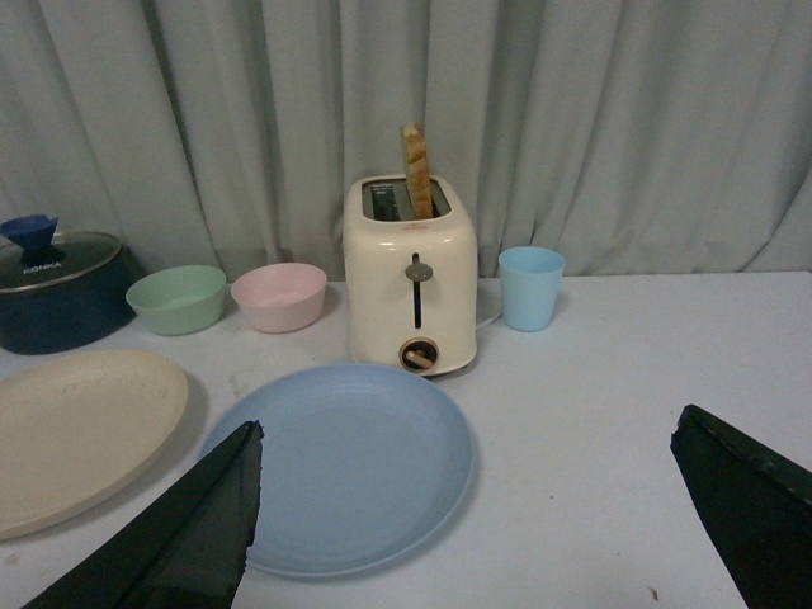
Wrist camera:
To reach the bread slice, what x, y, z offset in cm should be added to the fingertip position? Axes are the camera's: x forward, y right, z down. -> [39.9, -0.1, -18.9]
Assuming the axes x forward, y right, z down, what is the location of the toaster in cm relative to the camera? -> [44.8, 0.3, -3.6]
